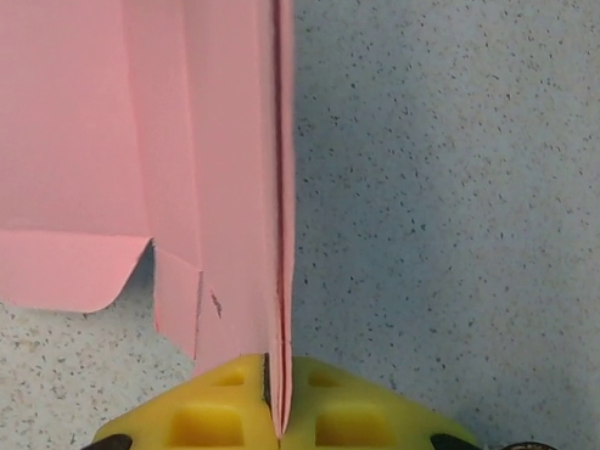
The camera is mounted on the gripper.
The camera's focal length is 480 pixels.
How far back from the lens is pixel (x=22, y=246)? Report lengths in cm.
Looks like 22.8cm.
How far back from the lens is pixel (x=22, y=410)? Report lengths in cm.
Looks like 24.3cm.
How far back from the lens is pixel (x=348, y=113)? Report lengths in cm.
Looks like 32.7cm.
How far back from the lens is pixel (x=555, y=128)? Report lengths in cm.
Looks like 39.5cm.
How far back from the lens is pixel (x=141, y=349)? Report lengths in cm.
Looks like 26.7cm.
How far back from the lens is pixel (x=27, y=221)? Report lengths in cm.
Looks like 22.5cm.
